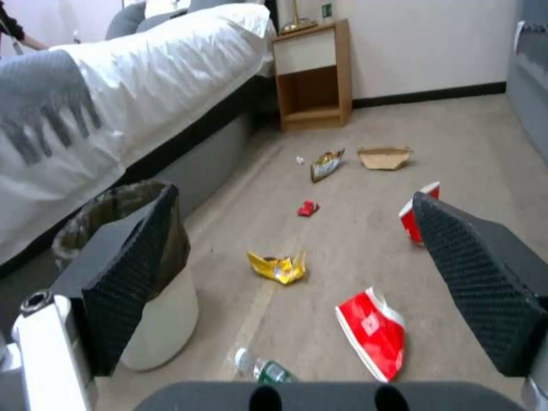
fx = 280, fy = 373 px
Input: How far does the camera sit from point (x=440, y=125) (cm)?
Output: ~133.9cm.
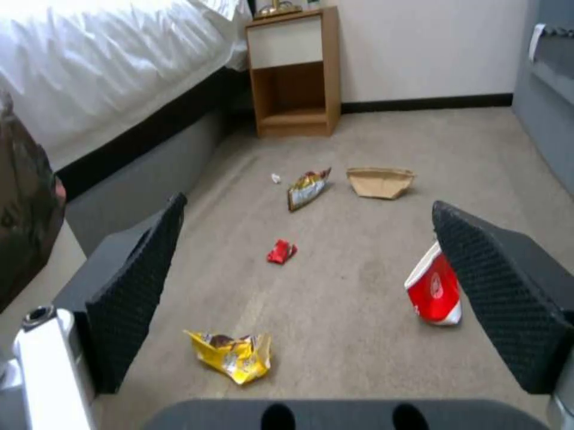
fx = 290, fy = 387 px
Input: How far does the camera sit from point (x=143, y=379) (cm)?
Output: ~56.2cm.
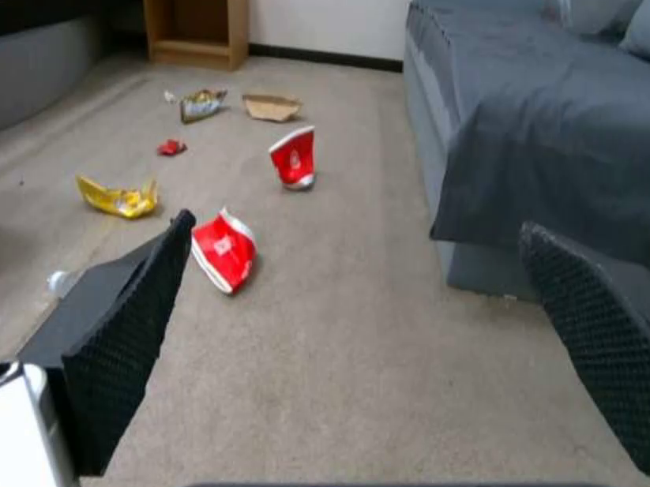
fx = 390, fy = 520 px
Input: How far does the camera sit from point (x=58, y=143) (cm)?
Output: ~107.9cm.
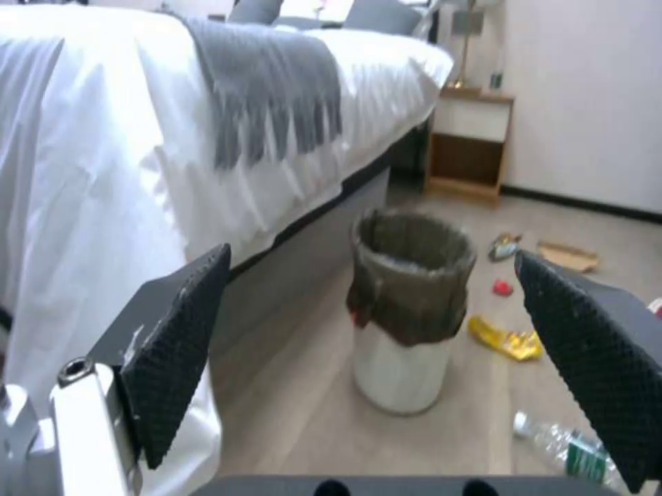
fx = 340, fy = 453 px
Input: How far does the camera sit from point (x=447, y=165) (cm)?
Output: ~195.5cm.
